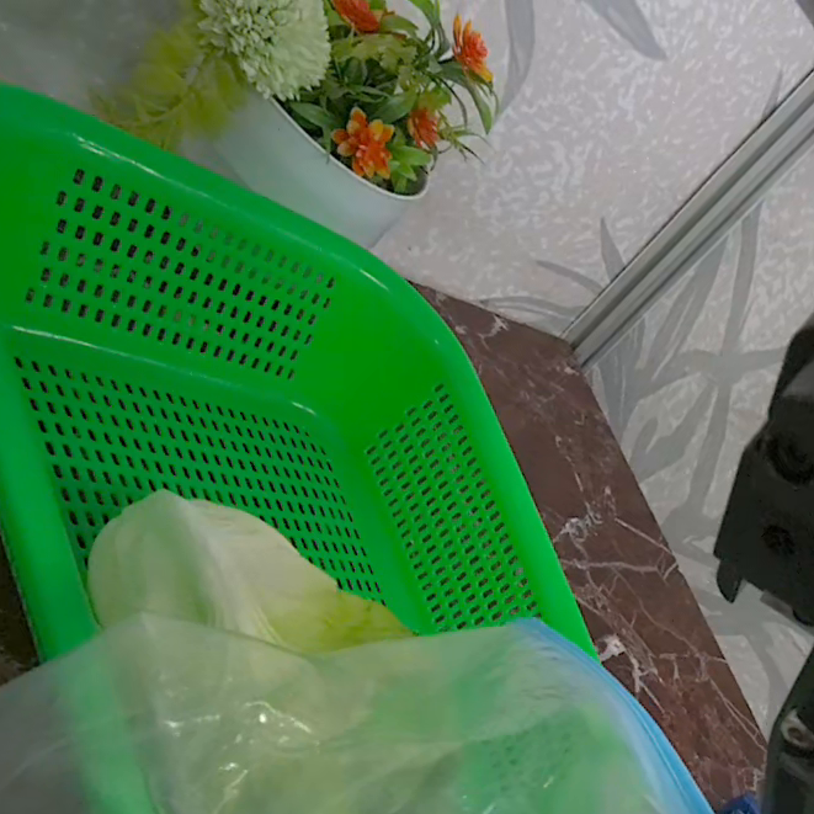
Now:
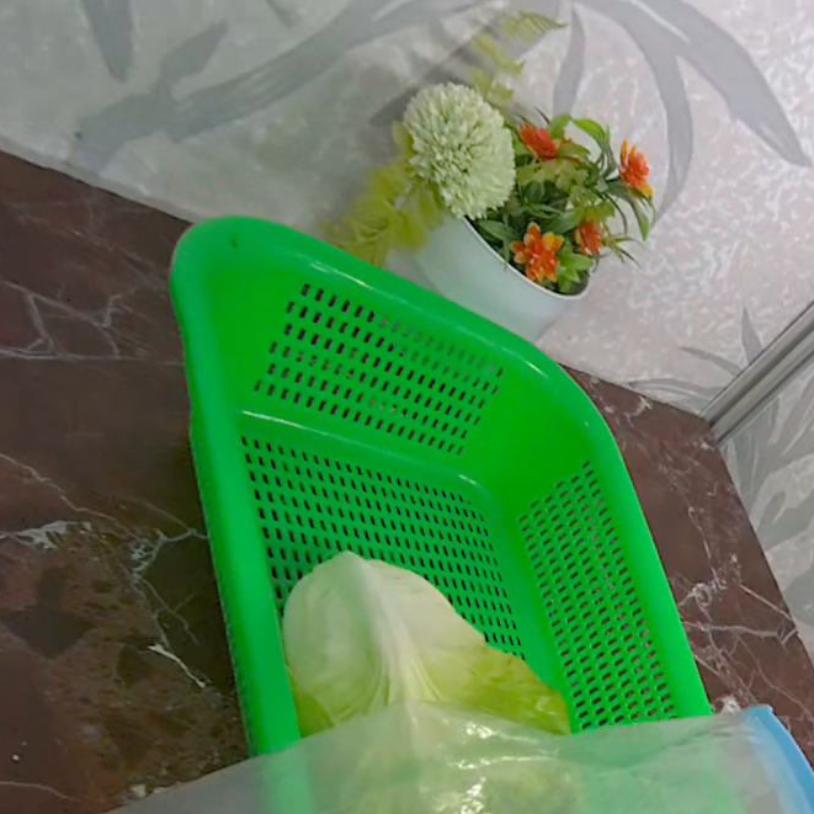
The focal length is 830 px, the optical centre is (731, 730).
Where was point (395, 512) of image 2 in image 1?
[219, 446]
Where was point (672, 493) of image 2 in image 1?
[537, 421]
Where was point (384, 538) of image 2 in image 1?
[208, 476]
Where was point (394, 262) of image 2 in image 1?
[190, 149]
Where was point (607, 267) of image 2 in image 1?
[447, 167]
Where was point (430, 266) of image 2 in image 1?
[235, 156]
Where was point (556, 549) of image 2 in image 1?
[412, 484]
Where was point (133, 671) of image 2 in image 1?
out of view
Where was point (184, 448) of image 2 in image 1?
out of view
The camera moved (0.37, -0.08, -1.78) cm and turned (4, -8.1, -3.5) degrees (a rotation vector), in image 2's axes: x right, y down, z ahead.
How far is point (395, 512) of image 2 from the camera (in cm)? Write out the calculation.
Same point in image 1: (219, 446)
Lens distortion: small, but non-square pixels can throw off triangulation
Estimated depth ≈ 52.2 cm
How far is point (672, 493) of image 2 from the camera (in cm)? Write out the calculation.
Same point in image 1: (537, 421)
Lens distortion: small, but non-square pixels can throw off triangulation
Estimated depth ≈ 81.1 cm
